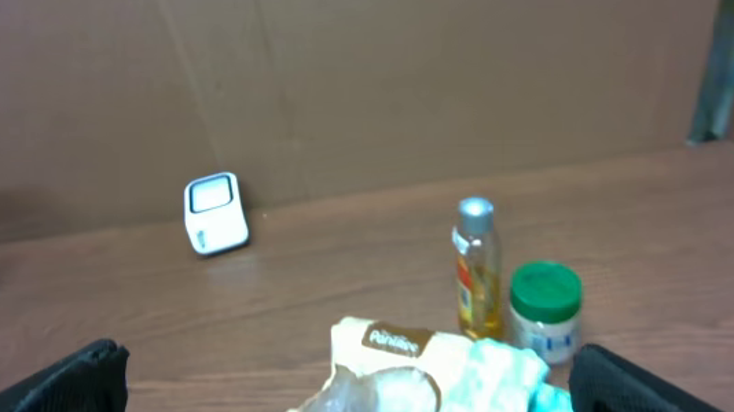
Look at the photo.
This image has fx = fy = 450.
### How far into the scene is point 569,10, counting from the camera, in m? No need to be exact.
0.65 m

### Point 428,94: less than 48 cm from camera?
no

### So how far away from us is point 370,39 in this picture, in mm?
676 mm

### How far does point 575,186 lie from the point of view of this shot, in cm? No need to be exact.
72 cm

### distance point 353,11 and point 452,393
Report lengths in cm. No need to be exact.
53 cm

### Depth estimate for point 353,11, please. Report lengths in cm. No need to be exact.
65 cm

